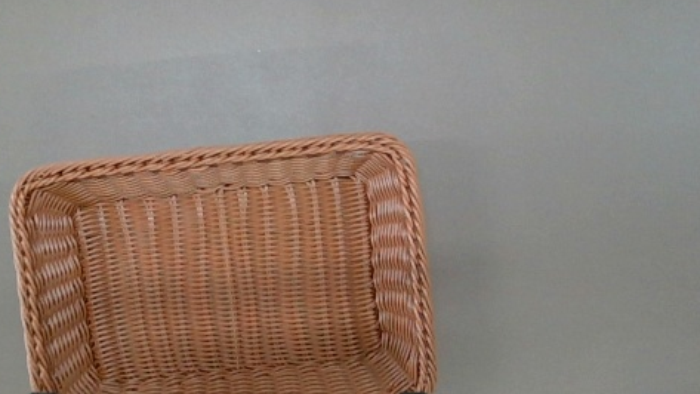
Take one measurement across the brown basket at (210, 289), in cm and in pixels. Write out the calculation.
True size ≈ 33.6 cm
Opposite edges: (22, 309), (424, 270)
Size in pixels = √((424 − 22)² + (309 − 270)²) = 404 px
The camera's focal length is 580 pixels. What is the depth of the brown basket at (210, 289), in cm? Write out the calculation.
Depth = focal length × true size ÷ size in pixels = 580 × 33.6 ÷ 404 = 48.2 cm
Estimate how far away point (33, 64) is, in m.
0.531
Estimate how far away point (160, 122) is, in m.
0.534
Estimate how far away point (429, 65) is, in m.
0.534
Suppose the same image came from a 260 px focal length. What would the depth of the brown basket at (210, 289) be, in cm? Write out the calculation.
Depth = focal length × true size ÷ size in pixels = 260 × 33.6 ÷ 404 = 21.6 cm
